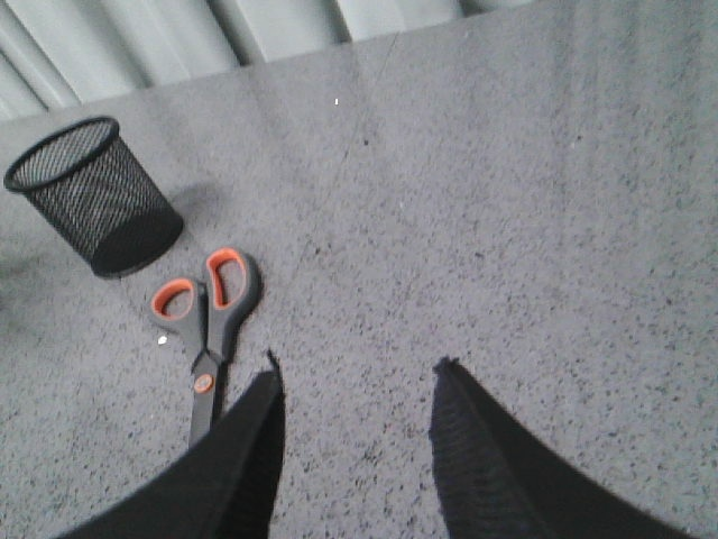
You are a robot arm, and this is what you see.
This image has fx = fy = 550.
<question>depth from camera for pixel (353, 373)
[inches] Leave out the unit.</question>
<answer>11.6</answer>
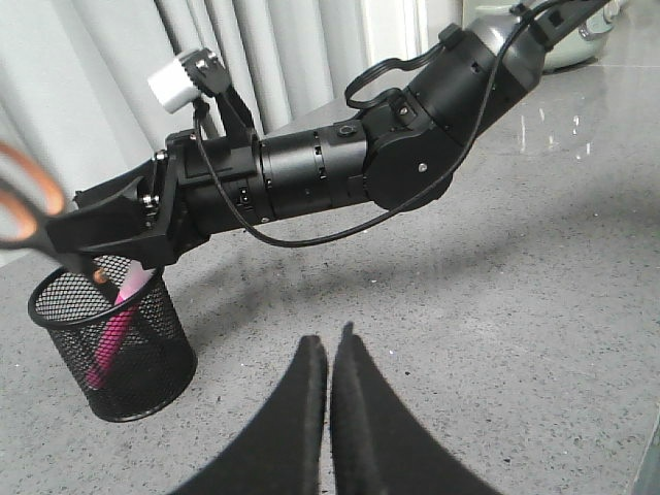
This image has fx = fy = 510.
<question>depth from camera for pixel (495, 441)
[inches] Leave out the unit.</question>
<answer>12.0</answer>
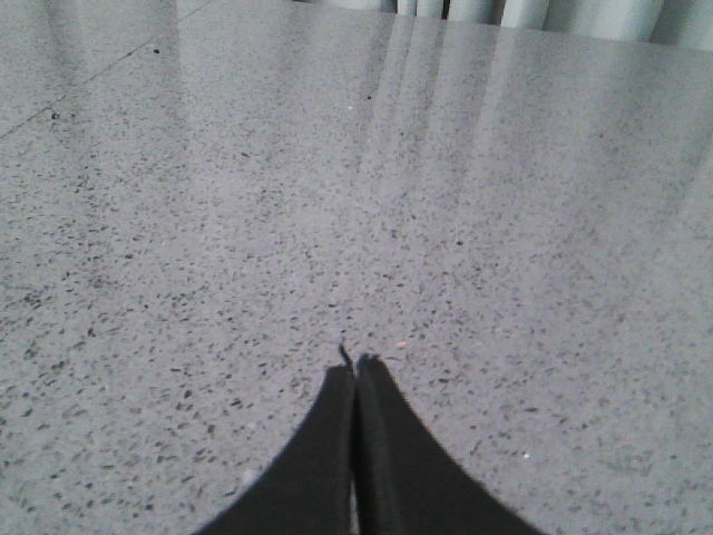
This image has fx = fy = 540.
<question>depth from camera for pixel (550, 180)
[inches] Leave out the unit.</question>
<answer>12.0</answer>
